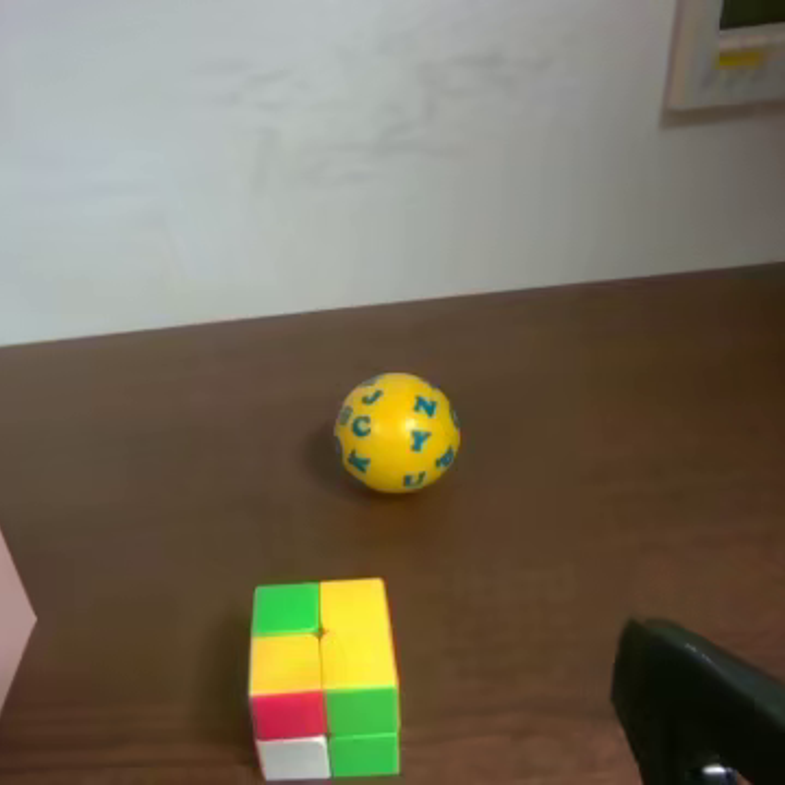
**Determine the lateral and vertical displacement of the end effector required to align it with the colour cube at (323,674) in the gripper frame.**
Aligning the claw with the colour cube at (323,674) in the end effector's frame takes 0.9 cm right and 11.2 cm down.

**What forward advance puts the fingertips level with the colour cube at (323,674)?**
Along the tool axis, the colour cube at (323,674) sits beyond the tool tip by 10.2 cm.

